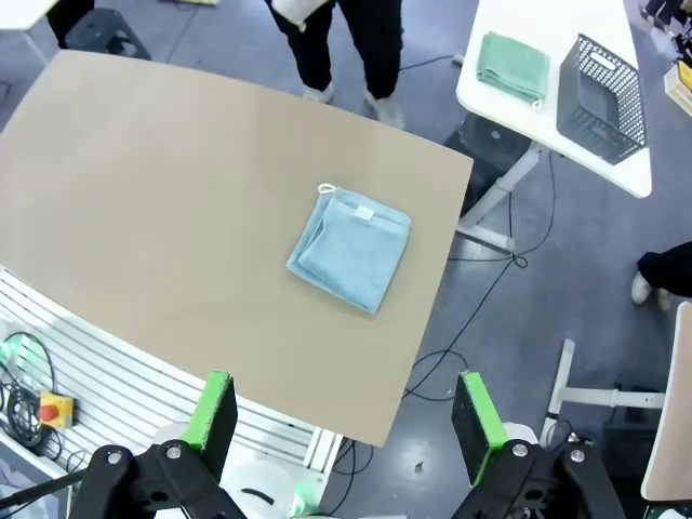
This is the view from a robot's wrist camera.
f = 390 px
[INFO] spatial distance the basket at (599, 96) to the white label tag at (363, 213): 31.7 in
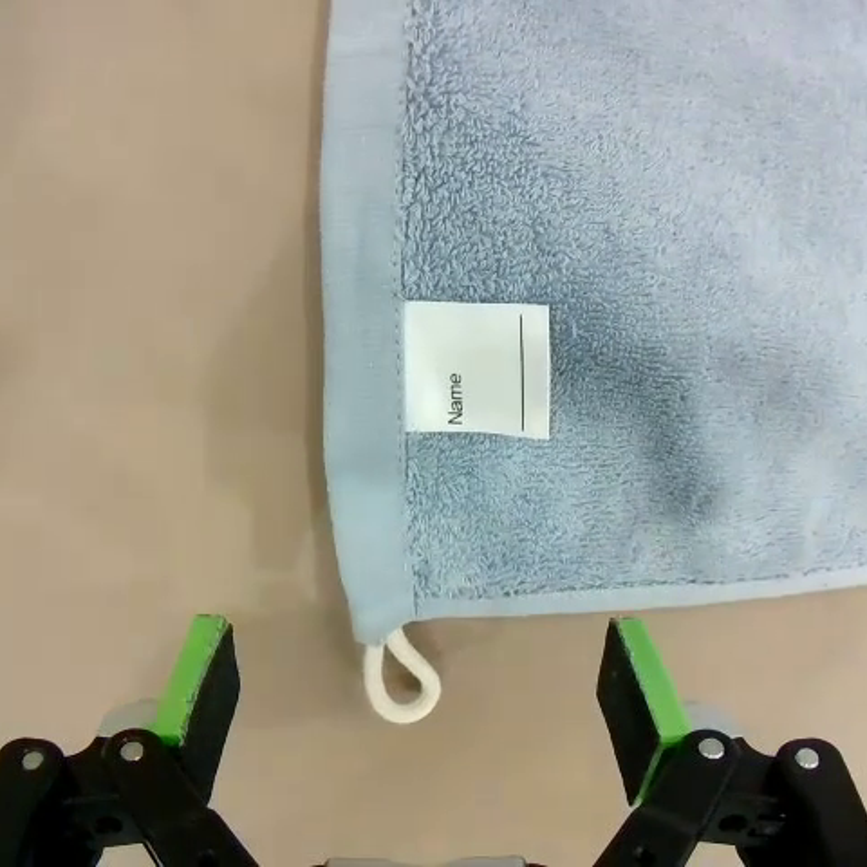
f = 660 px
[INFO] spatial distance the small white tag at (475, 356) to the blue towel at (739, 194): 3.2 in
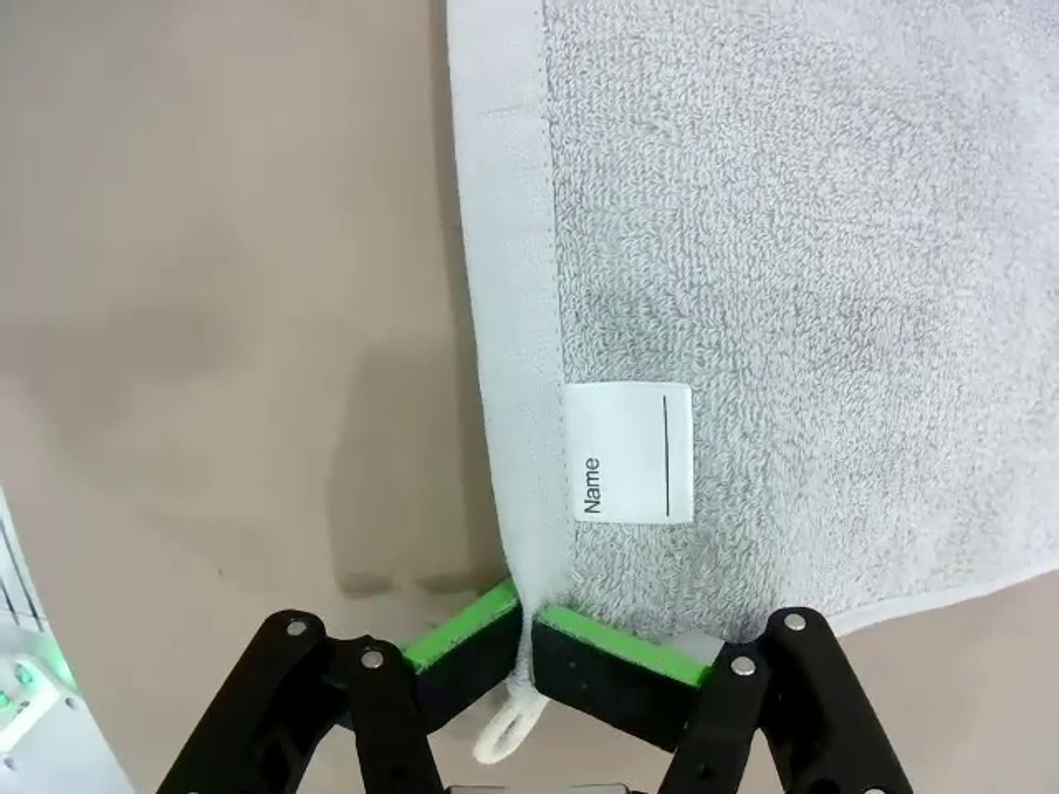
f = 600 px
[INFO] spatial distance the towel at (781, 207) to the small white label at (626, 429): 2.3 in
